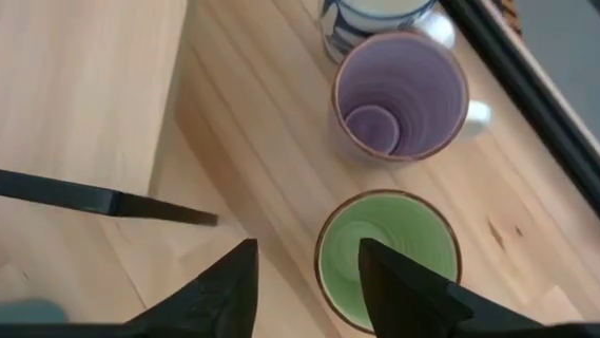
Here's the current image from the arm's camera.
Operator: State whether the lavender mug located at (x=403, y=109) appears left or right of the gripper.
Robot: right
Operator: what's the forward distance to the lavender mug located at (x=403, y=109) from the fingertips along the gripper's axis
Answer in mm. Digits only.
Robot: 203
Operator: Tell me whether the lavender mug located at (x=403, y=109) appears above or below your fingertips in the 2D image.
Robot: above
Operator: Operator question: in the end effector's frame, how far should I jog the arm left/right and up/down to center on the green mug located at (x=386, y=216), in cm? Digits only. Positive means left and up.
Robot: [-7.0, -5.2]
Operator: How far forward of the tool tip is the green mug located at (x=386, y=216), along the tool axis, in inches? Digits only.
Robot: 5.5
